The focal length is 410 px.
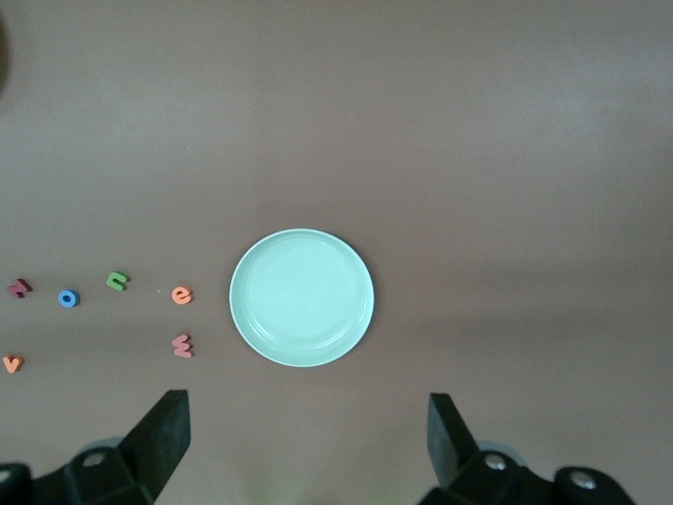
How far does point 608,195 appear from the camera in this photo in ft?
1.81

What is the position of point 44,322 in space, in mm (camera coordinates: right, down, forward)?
(-434, 101, 594)

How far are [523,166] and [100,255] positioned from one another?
1.968ft

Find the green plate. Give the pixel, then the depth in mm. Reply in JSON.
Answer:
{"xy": [303, 297], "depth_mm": 580}

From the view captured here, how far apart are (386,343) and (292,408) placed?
0.18m

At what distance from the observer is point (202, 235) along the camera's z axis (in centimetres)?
56.7

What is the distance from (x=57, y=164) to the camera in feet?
1.80

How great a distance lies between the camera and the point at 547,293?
0.58 m

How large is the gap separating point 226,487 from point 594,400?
591 millimetres

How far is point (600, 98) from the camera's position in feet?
1.74

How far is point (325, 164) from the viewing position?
547 mm

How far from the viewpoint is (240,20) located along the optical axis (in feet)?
1.68

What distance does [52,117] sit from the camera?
536mm

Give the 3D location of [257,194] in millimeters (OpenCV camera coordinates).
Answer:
(-112, -82, 555)

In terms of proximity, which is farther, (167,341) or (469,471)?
(167,341)

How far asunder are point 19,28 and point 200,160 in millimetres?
273

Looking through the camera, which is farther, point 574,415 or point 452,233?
point 574,415

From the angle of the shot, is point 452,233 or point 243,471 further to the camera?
point 243,471
